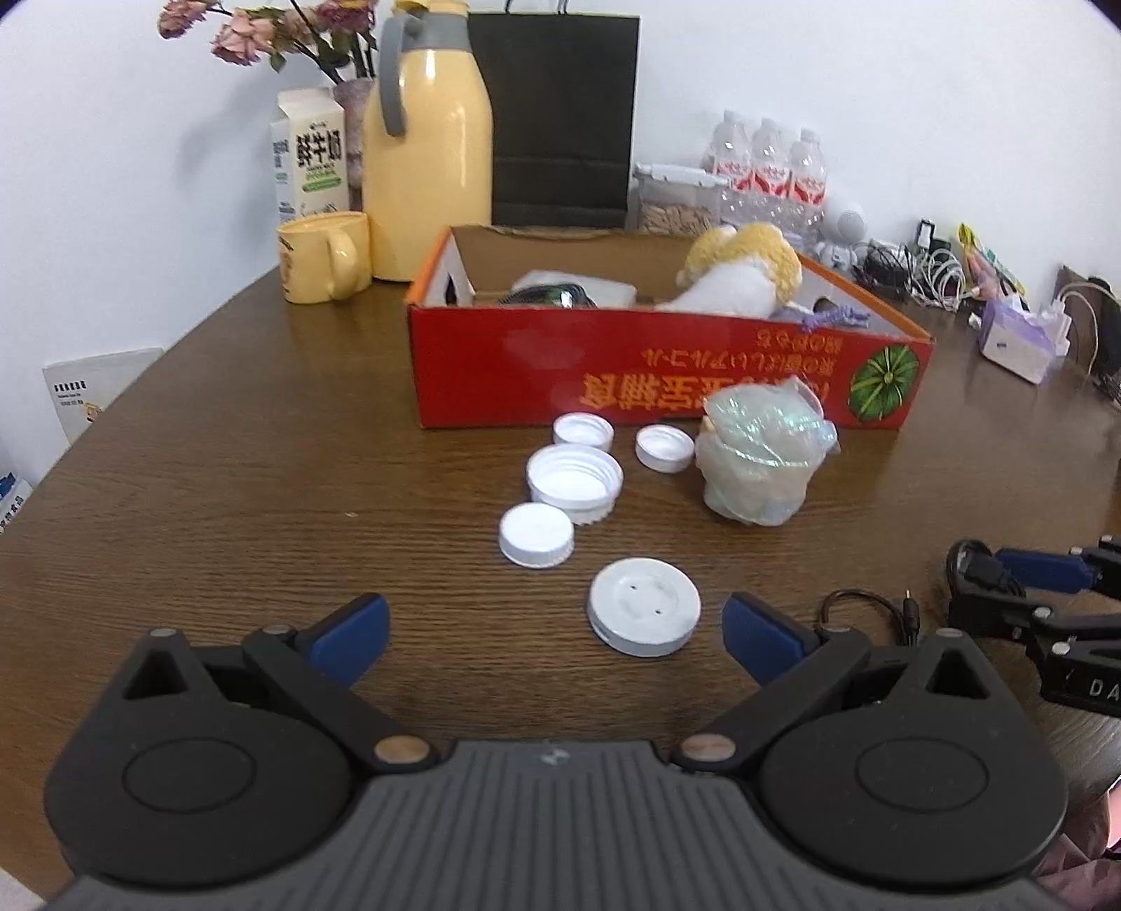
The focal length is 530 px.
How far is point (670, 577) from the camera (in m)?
0.192
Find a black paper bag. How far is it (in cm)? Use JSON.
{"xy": [558, 77], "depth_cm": 50.1}
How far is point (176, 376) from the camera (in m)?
0.335
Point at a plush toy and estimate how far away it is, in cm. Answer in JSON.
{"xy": [737, 273], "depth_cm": 30.7}
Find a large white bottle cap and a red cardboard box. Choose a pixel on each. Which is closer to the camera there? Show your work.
Large white bottle cap: at (644, 605), depth ≈ 18.1 cm
Red cardboard box: at (488, 365), depth ≈ 25.8 cm
Depths: 18.1 < 25.8
Answer: large white bottle cap
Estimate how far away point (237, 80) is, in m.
0.516
